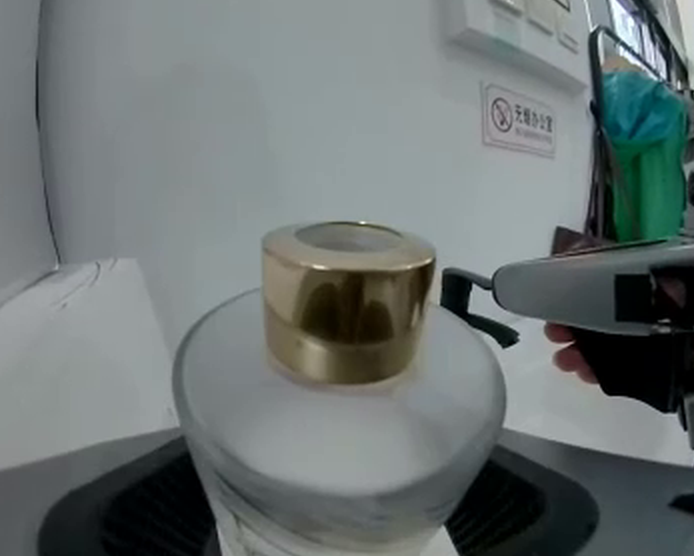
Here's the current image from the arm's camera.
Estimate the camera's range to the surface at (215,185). 32.4 cm
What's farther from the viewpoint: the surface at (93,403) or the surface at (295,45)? the surface at (295,45)
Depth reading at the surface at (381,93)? 38.6 cm
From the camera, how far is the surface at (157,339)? 30.4 cm
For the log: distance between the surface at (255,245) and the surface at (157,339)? 16.3 cm
